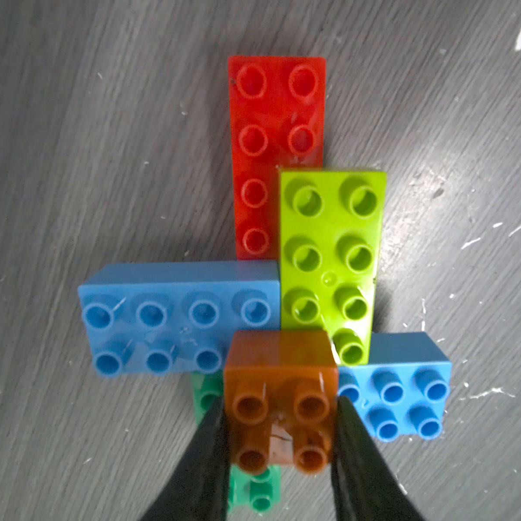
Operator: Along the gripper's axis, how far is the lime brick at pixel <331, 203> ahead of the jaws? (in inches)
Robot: 0.7 in.
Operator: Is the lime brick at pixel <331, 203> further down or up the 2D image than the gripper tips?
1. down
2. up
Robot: 2
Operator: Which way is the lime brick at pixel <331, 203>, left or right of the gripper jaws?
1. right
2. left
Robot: 1
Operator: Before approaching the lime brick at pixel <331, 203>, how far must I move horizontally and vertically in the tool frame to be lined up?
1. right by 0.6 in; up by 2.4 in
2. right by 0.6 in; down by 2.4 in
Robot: 1
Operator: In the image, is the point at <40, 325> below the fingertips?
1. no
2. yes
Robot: 1
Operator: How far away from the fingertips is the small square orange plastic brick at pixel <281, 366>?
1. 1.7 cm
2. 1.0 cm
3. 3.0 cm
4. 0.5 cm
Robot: 3
